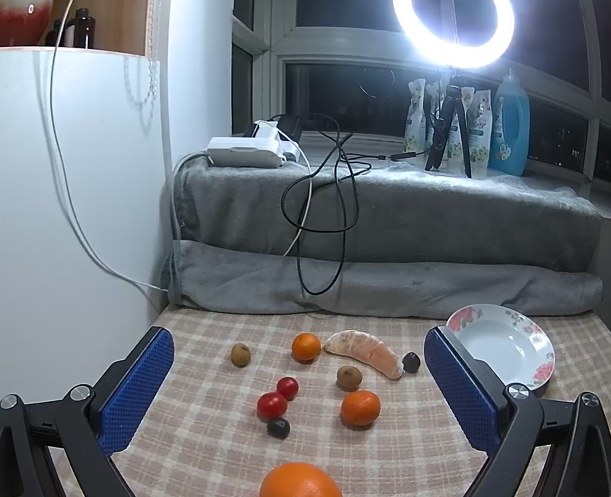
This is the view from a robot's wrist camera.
The distance between the camera and the power strip at <247, 152> comes out to 0.456 m.
In the comparison between the checked tablecloth at <208, 454> and the spot at pixel <524, 84>, the closer to the camera is the checked tablecloth at <208, 454>.
Comparing the spot at pixel <125, 178> and the spot at pixel <211, 120>, the smaller distance from the camera belongs to the spot at pixel <125, 178>.
Weighing the spot at pixel <267, 440> against the spot at pixel <295, 408> for camera distance, the nearer is the spot at pixel <267, 440>.
From the lens, the spot at pixel <140, 386> is about 0.076 m away.
The range from the camera to the spot at pixel <241, 266> is 0.467 m.
The direct distance between the power strip at <247, 152> and the checked tablecloth at <208, 454> works out to 0.422 m.
